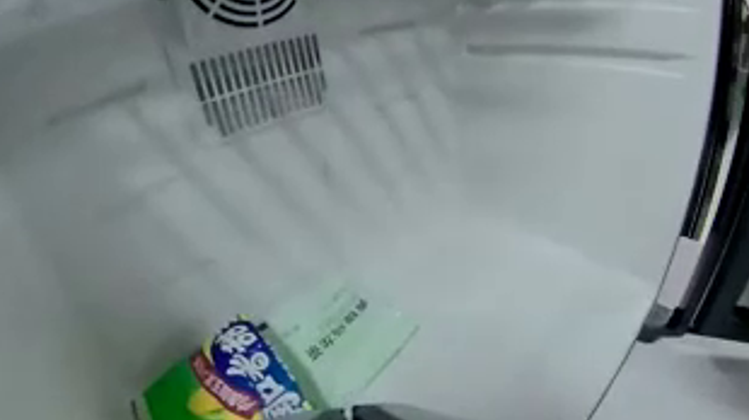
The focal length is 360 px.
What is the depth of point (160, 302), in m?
0.20
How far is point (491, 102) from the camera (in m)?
0.28
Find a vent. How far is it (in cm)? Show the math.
Location: (259, 83)
Endpoints: (251, 46), (270, 121)
Apparent size = sqrt((270 - 251)**2 + (121 - 46)**2) = 77 px
True size ~ 4.3 cm
Distance = focal length * true size / apparent size = 360 * 4.3 / 77 = 20.1 cm
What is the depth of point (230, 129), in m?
0.20
